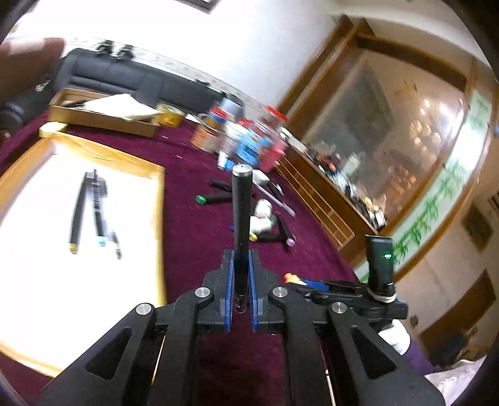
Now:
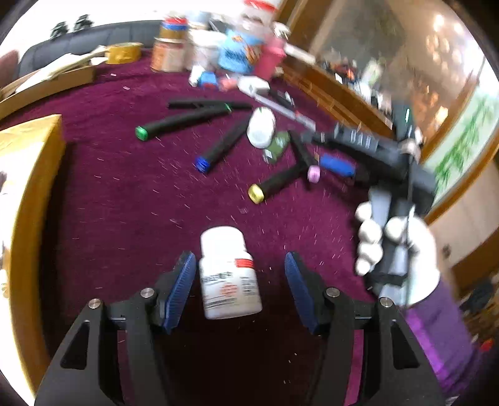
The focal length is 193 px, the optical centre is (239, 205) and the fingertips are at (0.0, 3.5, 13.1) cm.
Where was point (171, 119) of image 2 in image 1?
[216, 195]
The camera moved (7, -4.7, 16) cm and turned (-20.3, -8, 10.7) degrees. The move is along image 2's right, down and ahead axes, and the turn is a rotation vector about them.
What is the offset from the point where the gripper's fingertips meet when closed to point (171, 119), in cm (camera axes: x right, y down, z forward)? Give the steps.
Same point in image 1: (216, 195)
Lens distortion: too large to triangulate
Depth by eye ≈ 20.4 cm
Right of the camera ≈ -8.2 cm
Down from the camera ≈ -10.3 cm
From the fingertips = (right, down, depth) - fingertips = (-8.2, -10.3, 20.4) - (0.0, 3.5, 13.1) = (-8.2, -13.8, 7.3) cm
Would the fingertips close on that exact spot? no
